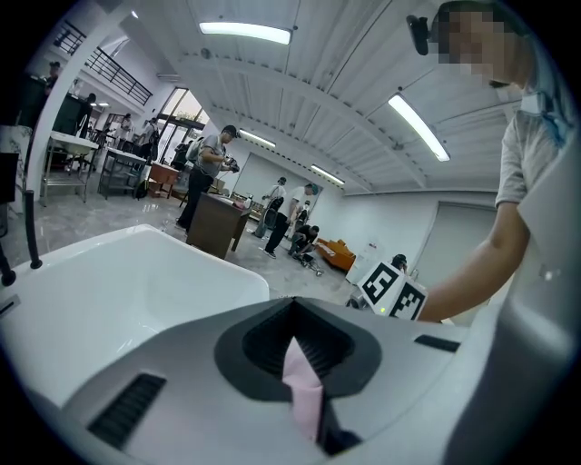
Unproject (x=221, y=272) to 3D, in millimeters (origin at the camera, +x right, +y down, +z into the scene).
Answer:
(-346, 210, 630)

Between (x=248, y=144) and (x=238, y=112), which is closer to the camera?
(x=238, y=112)

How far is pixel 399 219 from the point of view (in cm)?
287.7

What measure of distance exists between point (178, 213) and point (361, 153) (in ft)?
13.897

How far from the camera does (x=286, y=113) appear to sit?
2.456m

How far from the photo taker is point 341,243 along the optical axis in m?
4.701

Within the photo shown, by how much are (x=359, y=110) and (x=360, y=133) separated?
0.601m

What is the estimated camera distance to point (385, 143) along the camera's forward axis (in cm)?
184.2

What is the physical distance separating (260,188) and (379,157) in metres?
3.940

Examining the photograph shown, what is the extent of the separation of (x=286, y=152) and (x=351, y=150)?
2.400m

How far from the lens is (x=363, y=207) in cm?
435.0

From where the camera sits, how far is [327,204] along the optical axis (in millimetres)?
5156

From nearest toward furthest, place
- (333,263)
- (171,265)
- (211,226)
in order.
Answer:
(171,265)
(211,226)
(333,263)

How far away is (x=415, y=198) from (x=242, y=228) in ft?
12.678

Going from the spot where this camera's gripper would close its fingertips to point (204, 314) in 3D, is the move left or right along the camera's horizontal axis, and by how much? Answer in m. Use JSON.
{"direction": "left", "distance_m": 0.477}

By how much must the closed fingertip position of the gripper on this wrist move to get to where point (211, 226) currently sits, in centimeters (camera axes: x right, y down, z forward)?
(-82.7, -10.0, 118.1)

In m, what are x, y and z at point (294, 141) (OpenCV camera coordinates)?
(0.102, -2.520, 3.434)

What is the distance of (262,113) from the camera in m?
2.701

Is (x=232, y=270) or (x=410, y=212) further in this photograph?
(x=410, y=212)

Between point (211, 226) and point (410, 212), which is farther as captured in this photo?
point (410, 212)

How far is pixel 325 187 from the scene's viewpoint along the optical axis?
5.055m

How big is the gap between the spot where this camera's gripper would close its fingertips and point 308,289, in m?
2.101

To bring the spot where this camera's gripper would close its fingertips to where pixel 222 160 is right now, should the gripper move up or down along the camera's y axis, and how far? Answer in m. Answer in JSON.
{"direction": "up", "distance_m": 0.959}

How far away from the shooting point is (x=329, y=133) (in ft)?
8.548

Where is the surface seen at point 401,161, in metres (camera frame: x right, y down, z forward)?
(2.042, -1.292, 1.958)

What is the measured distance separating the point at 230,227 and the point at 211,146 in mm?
1173

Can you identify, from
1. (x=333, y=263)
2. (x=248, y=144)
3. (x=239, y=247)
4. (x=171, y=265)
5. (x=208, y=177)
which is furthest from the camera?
(x=248, y=144)
